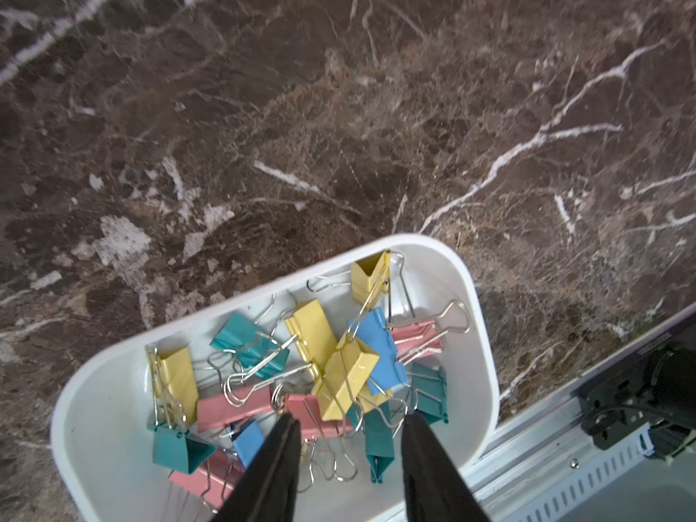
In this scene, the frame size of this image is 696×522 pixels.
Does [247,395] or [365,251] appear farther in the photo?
[247,395]

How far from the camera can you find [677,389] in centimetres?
28.7

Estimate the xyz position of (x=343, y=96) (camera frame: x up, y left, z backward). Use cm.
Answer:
(11.4, 0.3, -22.4)

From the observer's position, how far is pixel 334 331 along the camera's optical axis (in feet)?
0.796

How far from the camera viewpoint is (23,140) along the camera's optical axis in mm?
189

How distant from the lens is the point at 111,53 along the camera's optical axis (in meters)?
0.192

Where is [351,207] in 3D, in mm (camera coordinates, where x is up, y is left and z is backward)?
(39, -3, -236)

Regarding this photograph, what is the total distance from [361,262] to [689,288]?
1.246 feet

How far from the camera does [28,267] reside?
0.651 ft

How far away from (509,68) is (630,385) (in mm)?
315

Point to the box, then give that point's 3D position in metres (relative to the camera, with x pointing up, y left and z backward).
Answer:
(105, 409), at (-0.082, 0.143, -0.183)

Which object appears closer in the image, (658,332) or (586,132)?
(586,132)

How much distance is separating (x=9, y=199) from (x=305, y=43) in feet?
0.696

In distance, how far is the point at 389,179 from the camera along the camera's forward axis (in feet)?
0.787

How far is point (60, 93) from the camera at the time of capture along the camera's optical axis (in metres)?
0.190

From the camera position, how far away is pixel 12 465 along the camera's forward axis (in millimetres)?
212

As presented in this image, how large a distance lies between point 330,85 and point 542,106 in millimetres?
184
